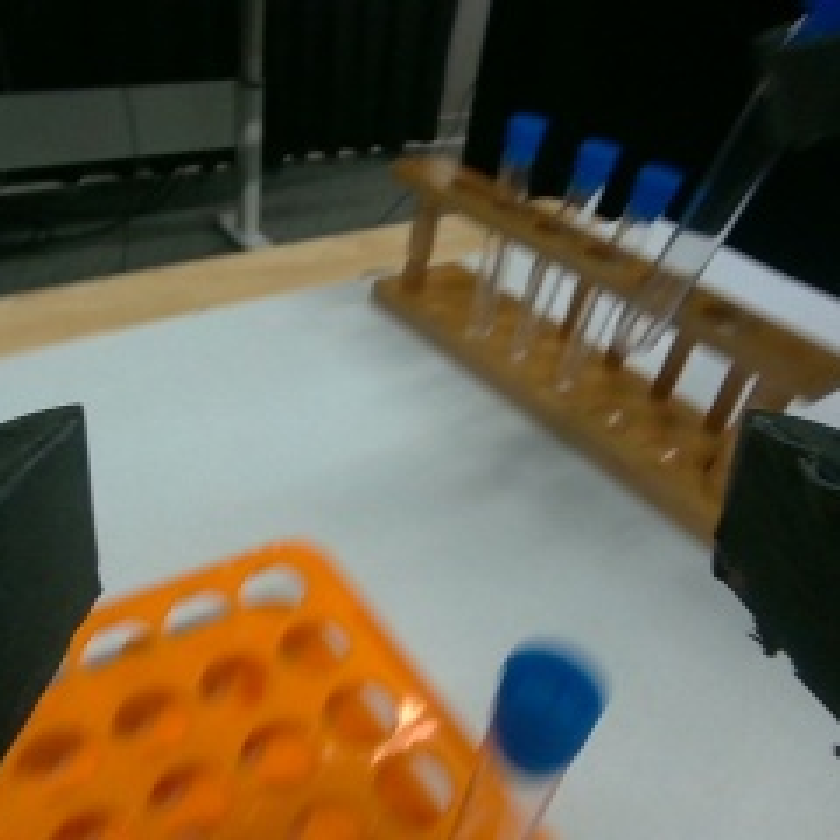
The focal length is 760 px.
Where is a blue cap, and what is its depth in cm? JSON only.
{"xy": [551, 694], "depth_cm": 11.9}
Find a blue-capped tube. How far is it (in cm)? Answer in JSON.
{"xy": [530, 124], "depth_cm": 35.4}
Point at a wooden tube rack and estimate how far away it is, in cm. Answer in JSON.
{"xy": [659, 439], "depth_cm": 35.0}
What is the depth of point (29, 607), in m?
0.079
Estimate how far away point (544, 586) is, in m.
0.292
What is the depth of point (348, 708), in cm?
19.4
